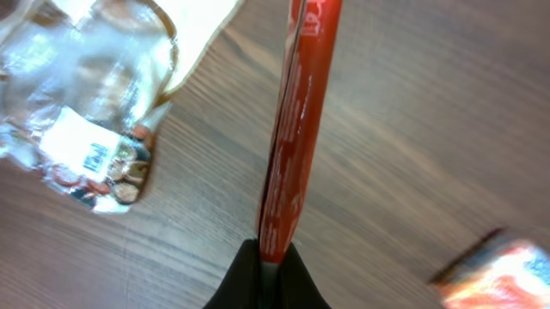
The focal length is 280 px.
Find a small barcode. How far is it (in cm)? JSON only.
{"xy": [98, 154], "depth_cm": 20.3}
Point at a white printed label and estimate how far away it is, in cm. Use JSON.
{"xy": [79, 144], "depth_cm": 20.2}
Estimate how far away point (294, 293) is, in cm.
6.0
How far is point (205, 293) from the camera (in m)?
0.247
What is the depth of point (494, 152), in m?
0.216
